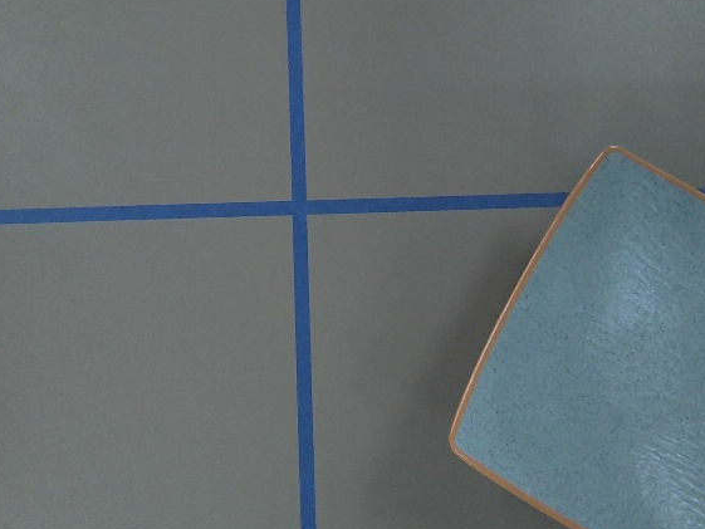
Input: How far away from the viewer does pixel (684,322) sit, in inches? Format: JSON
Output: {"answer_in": 14.3}
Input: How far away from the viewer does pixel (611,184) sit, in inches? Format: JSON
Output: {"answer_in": 13.8}
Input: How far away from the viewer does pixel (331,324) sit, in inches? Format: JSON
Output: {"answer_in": 15.8}
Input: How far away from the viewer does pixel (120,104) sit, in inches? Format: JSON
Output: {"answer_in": 16.0}
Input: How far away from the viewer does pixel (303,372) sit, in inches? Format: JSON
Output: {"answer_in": 15.6}
